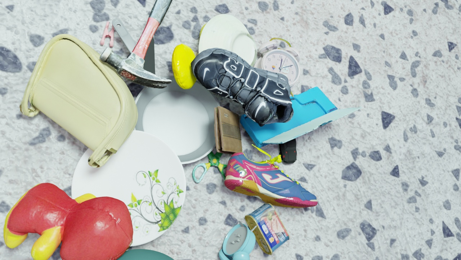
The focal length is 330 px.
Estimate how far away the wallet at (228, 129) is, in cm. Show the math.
Edges: (225, 108), (229, 153)
Real span across the view ≈ 10.3 cm
Apparent span = √((229 − 225)² + (153 − 108)²) = 45 px
Distance from the camera = focal length × real span / apparent span = 330 × 10.3 / 45 = 75.5 cm
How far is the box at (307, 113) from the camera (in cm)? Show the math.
Edges: (257, 146), (357, 107)
Real span across the view ≈ 25.9 cm
Apparent span = √((357 − 257)² + (146 − 107)²) = 107 px
Distance from the camera = focal length × real span / apparent span = 330 × 25.9 / 107 = 79.9 cm
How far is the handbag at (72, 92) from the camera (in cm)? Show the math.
Edges: (36, 61), (131, 133)
Real span across the view ≈ 23.5 cm
Apparent span = √((131 − 36)² + (133 − 61)²) = 119 px
Distance from the camera = focal length × real span / apparent span = 330 × 23.5 / 119 = 65.2 cm
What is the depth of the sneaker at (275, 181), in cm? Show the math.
Edges: (224, 184), (316, 197)
Real span across the view ≈ 21.1 cm
Apparent span = √((316 − 224)² + (197 − 184)²) = 93 px
Distance from the camera = focal length × real span / apparent span = 330 × 21.1 / 93 = 74.9 cm
